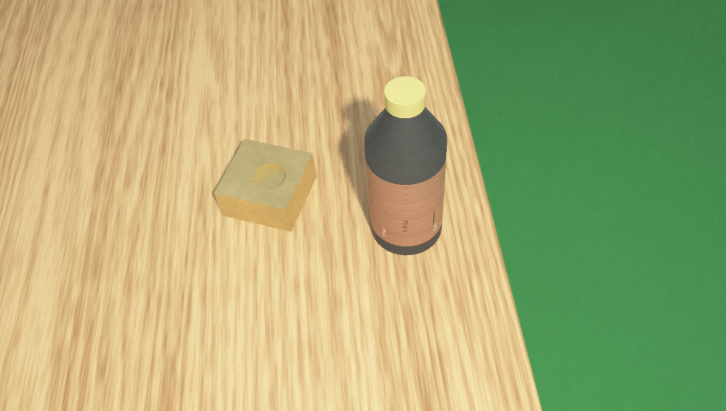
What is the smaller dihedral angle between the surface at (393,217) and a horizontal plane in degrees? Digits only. 90
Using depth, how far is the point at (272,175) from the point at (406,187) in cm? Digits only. 16.1
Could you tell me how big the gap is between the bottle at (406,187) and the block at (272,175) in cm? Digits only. 6.8
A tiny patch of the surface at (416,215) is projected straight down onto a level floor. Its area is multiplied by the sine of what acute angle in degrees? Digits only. 0
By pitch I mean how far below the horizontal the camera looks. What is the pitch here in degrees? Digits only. 53
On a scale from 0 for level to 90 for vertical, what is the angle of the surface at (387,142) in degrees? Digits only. 60
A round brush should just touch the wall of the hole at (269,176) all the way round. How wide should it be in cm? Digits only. 3.1
